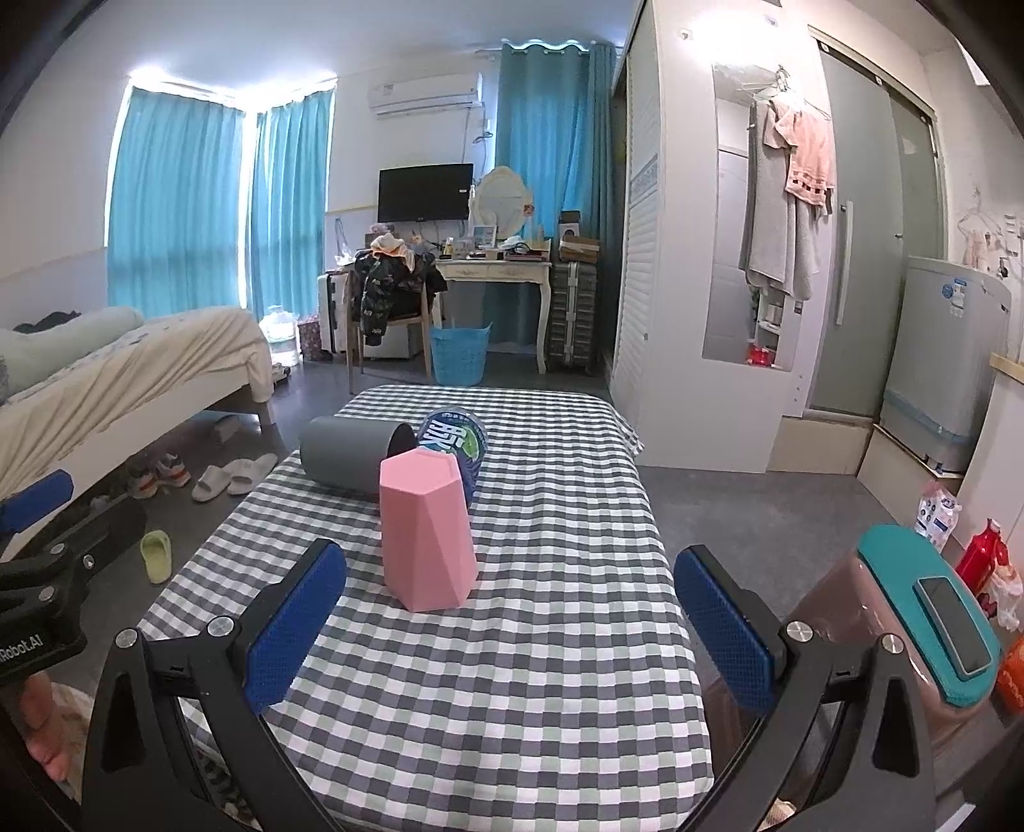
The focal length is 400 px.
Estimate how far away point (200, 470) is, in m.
1.252
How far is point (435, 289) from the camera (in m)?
2.149
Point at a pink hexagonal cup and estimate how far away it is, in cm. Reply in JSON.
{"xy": [424, 518], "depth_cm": 21.5}
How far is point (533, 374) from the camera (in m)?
2.459
